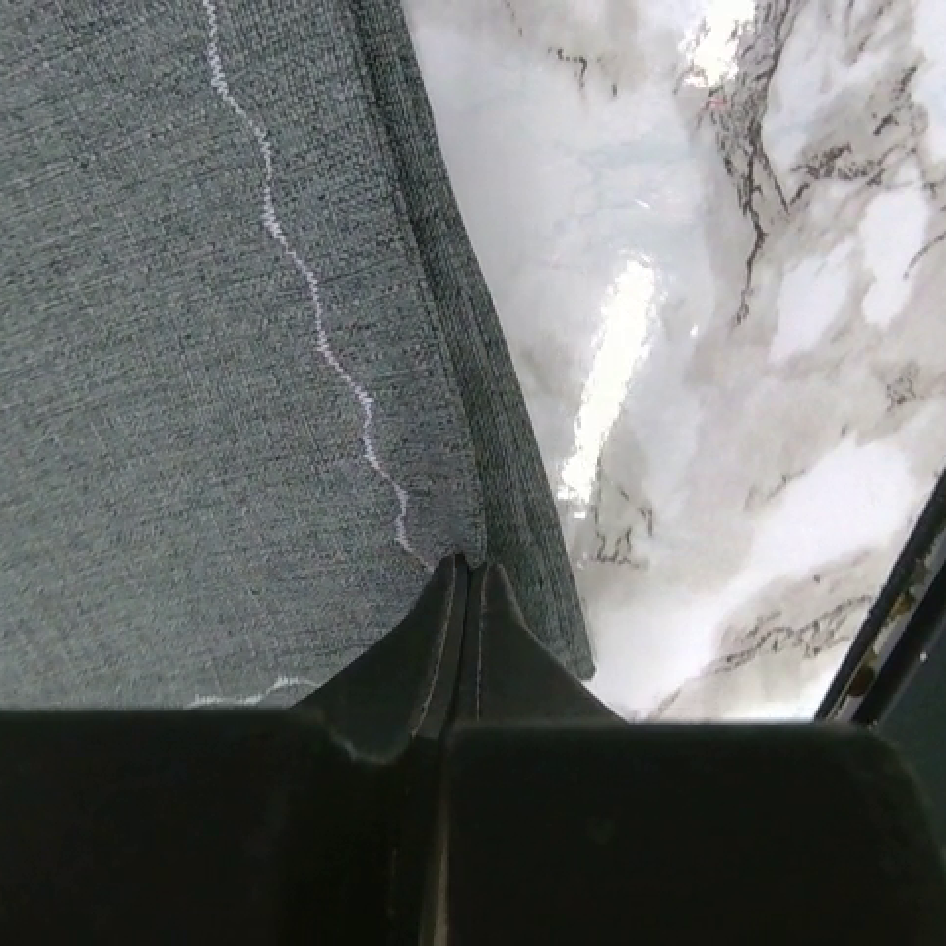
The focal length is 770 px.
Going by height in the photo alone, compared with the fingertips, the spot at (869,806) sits lower.
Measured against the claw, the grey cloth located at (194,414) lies left.
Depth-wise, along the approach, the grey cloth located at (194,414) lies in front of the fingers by 3.2 cm.
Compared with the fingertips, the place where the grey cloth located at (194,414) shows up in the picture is higher.
